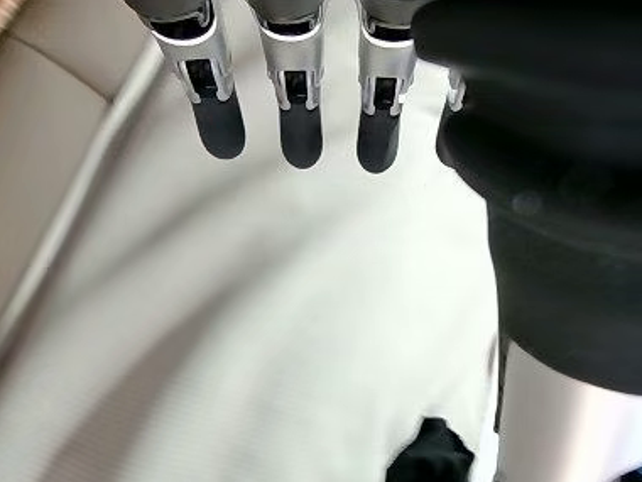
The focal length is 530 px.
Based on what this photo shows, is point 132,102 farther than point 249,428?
Yes

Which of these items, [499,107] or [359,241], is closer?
[499,107]

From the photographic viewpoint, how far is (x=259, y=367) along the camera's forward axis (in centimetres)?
33.9

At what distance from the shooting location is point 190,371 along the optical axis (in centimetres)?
32.5

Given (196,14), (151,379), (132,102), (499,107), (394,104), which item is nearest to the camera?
(499,107)

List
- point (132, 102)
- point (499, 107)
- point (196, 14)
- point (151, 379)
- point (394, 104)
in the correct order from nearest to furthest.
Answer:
point (499, 107)
point (196, 14)
point (394, 104)
point (151, 379)
point (132, 102)

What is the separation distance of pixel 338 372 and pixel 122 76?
28.1 centimetres

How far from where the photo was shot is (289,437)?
0.342 m

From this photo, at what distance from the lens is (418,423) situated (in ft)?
1.462

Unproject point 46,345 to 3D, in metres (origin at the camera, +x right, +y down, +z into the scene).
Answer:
(-0.174, 0.067, 0.336)

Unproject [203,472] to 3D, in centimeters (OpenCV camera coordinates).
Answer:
(-7.1, 14.1, 31.5)

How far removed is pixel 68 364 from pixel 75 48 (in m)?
0.230

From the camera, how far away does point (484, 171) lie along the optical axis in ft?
0.201

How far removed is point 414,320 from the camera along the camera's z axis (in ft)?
1.445

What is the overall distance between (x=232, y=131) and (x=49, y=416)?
254 mm

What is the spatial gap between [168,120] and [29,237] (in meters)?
0.125

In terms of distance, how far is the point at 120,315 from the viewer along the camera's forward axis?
34.1 cm

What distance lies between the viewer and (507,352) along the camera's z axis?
75 millimetres

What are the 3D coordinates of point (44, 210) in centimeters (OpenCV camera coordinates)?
(-19.1, -2.1, 37.3)

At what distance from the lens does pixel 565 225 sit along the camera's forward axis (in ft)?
0.181

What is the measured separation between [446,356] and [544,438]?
438 millimetres

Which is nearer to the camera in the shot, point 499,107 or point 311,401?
point 499,107

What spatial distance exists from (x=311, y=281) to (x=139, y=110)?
188 millimetres
